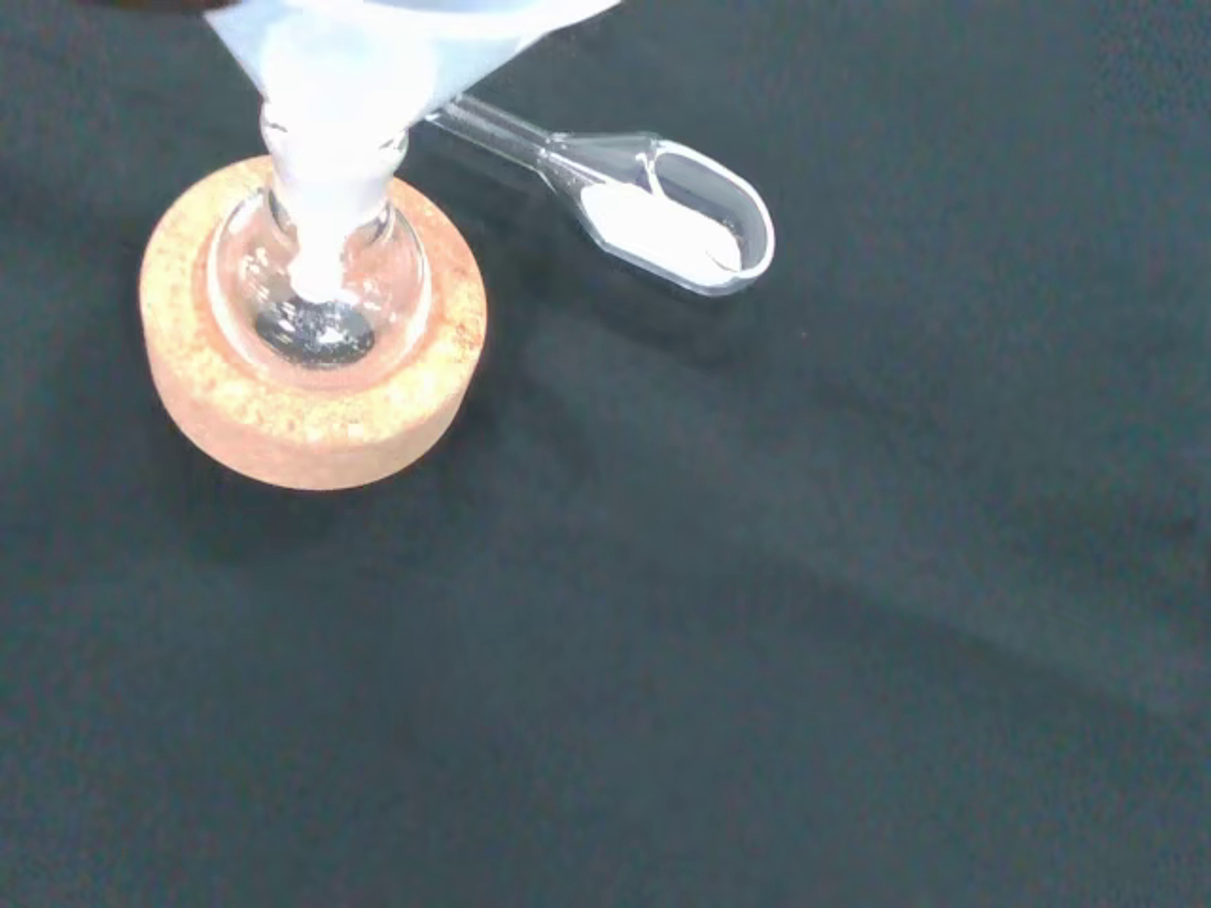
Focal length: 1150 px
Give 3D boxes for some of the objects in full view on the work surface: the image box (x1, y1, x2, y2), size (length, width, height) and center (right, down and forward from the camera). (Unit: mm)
1. clear plastic scoop: [428, 95, 776, 297]; [102, 31, 25]; [1, -77, 332] mm

